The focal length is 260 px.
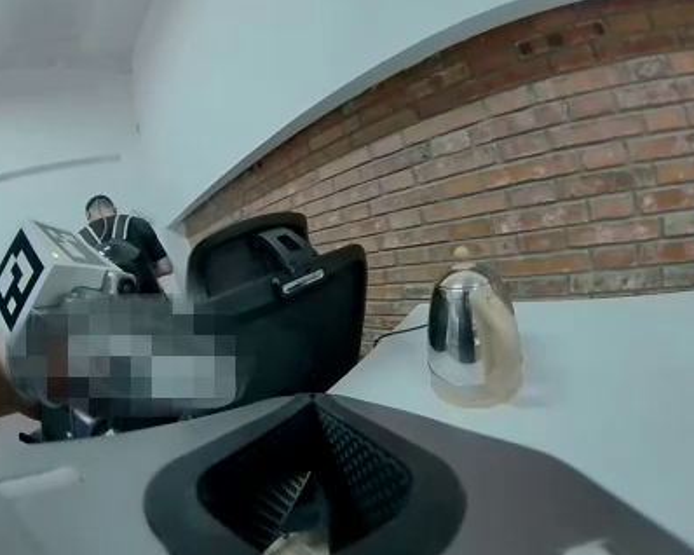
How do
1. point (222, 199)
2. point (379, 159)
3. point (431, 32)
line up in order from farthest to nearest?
1. point (222, 199)
2. point (379, 159)
3. point (431, 32)

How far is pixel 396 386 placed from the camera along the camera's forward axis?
0.491 meters

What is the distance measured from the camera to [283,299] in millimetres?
474

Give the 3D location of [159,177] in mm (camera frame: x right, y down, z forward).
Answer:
(-1459, -783, 1688)

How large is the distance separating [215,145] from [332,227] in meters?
0.733

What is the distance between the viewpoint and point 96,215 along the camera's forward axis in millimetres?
1093

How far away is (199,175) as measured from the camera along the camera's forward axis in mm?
1266

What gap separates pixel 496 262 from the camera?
2.264 ft

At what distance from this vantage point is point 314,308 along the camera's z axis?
56.4 centimetres

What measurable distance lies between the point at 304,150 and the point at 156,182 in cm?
161.8

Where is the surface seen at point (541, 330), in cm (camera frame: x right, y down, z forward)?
(42.9, 12.0, 52.0)

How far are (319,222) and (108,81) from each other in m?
2.637

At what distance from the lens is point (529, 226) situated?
0.609m

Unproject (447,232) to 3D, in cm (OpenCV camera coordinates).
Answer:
(29.4, -12.7, 75.0)

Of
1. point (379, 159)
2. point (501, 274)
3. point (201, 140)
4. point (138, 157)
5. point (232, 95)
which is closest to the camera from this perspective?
point (501, 274)

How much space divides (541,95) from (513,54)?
123 mm

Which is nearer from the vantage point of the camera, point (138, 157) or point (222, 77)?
point (222, 77)

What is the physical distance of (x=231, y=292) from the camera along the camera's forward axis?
0.402 meters

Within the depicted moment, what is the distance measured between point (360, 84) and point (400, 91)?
0.124m

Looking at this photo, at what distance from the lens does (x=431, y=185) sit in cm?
73.3

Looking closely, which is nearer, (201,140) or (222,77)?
(222,77)

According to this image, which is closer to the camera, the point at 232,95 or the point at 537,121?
the point at 537,121

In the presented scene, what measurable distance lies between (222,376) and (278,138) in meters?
0.976
